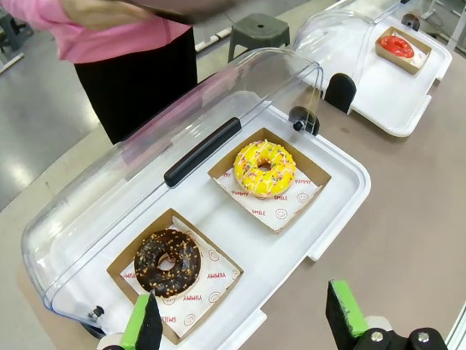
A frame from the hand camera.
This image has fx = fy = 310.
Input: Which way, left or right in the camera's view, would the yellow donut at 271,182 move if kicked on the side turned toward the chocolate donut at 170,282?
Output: right
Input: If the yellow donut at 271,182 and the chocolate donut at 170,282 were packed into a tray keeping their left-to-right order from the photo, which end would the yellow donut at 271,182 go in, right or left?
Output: right
